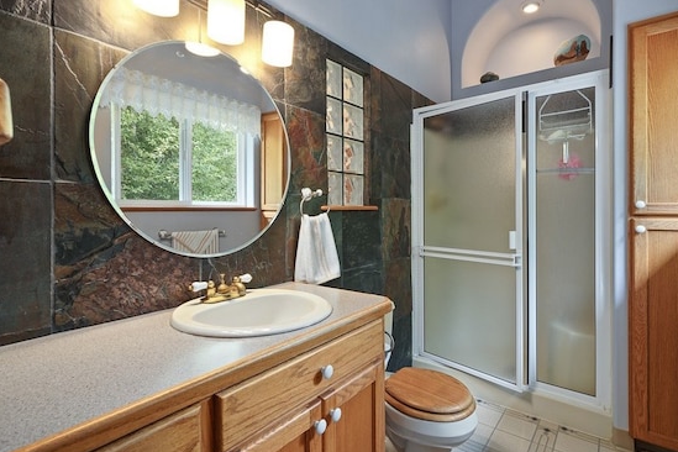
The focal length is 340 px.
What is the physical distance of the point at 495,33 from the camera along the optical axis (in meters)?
2.85

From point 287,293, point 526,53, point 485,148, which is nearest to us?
point 287,293

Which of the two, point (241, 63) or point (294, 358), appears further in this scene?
point (241, 63)

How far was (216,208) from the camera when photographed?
125cm

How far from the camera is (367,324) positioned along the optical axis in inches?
42.3

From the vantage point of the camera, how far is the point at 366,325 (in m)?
1.07

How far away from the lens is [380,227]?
203cm

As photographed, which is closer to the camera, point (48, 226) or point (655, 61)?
point (48, 226)

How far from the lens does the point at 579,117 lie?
172cm

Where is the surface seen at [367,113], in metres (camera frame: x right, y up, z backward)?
(0.16, 0.64, -1.91)

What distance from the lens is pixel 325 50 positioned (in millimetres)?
1630

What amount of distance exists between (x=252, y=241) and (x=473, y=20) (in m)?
2.65

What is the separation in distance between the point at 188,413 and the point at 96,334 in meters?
0.42

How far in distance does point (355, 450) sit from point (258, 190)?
37.1 inches

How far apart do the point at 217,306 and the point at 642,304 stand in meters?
1.79

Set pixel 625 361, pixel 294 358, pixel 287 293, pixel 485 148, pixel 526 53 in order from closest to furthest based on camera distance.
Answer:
1. pixel 294 358
2. pixel 287 293
3. pixel 625 361
4. pixel 485 148
5. pixel 526 53

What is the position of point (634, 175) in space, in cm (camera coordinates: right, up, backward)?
(133, 23, -150)

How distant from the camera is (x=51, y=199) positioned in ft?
2.90

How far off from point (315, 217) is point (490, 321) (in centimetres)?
129

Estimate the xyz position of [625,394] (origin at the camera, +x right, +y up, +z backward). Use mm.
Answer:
(1343, -786, -1591)

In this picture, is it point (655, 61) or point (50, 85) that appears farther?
point (655, 61)

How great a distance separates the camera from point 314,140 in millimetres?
1588

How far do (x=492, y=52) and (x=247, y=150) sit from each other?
270 centimetres
